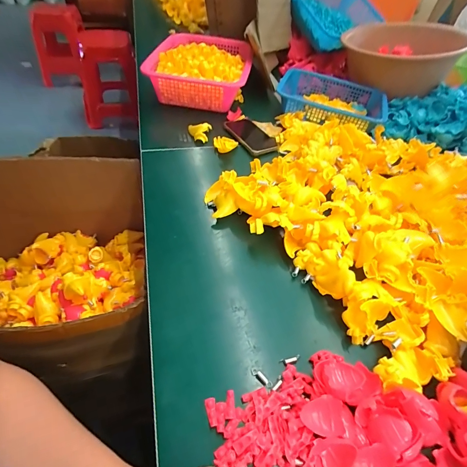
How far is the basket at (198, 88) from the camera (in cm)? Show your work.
Edges: (140, 69), (251, 69)
Actual span ≈ 31.9 cm
Span in pixels = 251 − 140 = 111 px
Focal length ≈ 310 px
Depth = focal length × actual span / span in pixels = 310 × 31.9 / 111 = 89.1 cm
